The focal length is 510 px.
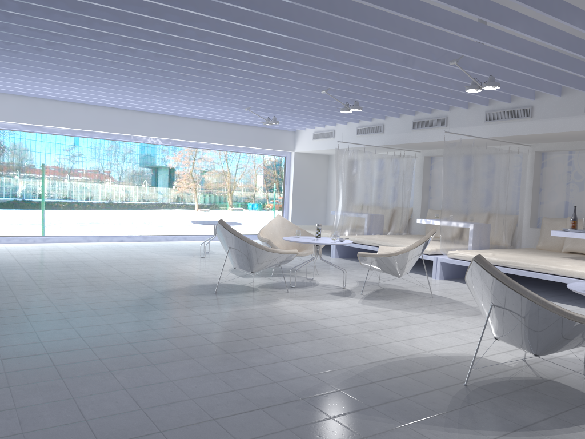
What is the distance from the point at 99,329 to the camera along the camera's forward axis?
12.1ft

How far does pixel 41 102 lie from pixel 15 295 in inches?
195

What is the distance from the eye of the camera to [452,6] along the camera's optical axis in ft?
12.0

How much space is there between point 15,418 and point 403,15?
11.8 feet

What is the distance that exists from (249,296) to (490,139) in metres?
4.37

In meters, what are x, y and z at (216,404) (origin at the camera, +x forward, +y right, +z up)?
(2.49, -0.38, -0.91)

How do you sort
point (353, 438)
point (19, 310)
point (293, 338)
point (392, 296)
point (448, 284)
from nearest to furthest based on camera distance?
1. point (353, 438)
2. point (293, 338)
3. point (19, 310)
4. point (392, 296)
5. point (448, 284)

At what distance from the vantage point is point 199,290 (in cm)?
531

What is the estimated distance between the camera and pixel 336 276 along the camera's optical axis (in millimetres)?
6609

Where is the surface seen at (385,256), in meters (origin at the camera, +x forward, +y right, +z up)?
(5.26, 0.97, -0.38)

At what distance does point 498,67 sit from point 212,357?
4572mm

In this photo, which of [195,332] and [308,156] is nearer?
[195,332]

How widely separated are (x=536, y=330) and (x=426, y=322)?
1.67 meters

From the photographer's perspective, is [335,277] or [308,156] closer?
[335,277]

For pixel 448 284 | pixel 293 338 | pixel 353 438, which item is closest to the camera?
pixel 353 438

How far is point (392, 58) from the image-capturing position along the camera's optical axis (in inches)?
207

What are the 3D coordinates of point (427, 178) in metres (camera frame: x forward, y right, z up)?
(9.69, 2.57, 0.78)

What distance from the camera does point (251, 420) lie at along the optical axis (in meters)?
2.33

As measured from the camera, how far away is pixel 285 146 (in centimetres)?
1127

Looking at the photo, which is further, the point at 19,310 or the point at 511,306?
the point at 19,310

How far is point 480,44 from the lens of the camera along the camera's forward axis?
495 centimetres

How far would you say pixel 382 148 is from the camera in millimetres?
9755

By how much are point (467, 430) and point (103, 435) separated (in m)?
1.62
